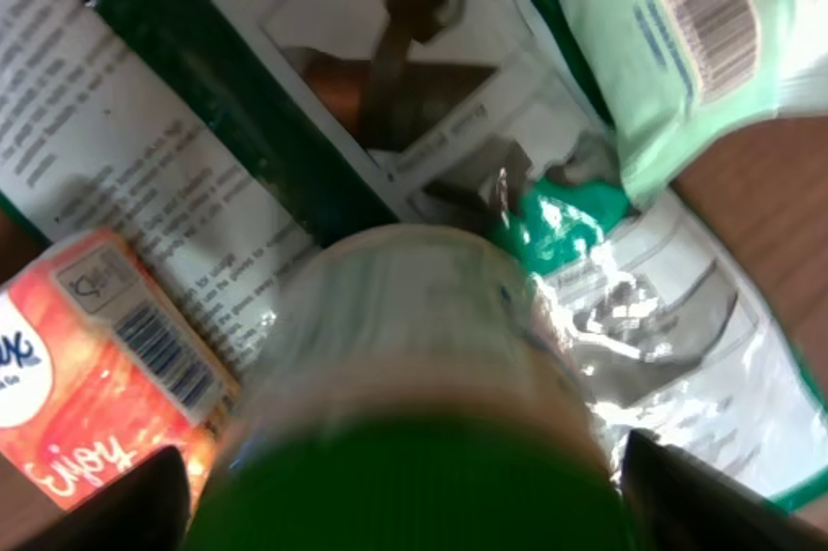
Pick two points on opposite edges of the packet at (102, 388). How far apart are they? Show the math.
Real span ≈ 5.2 cm
Edges: (11, 462), (184, 324)
Apparent span = √((184 - 11)² + (462 - 324)²) = 221 px
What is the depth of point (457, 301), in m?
0.087
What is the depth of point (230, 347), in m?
0.140
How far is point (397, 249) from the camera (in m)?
0.104
